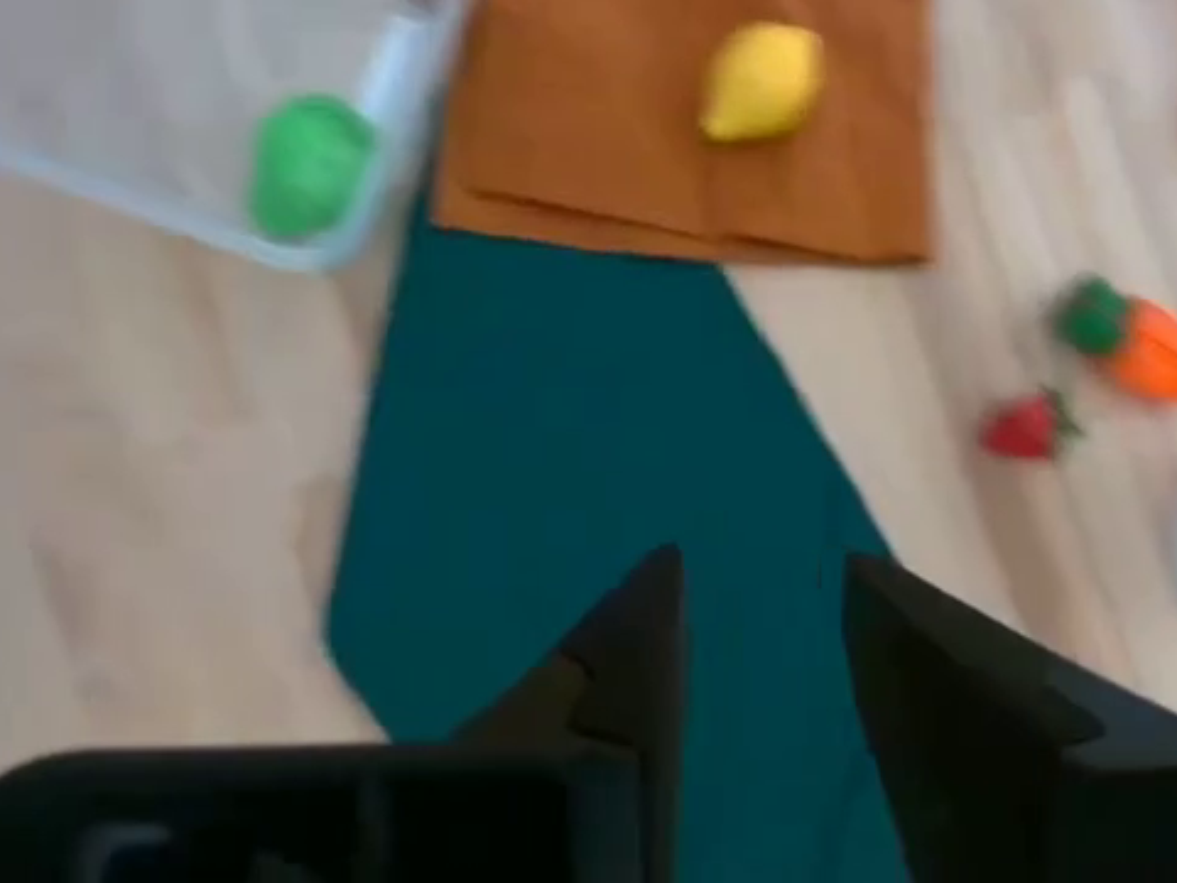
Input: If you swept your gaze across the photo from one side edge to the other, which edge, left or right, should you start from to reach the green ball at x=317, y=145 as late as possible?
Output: Right.
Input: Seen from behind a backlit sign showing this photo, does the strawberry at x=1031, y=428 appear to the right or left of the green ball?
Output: Left.
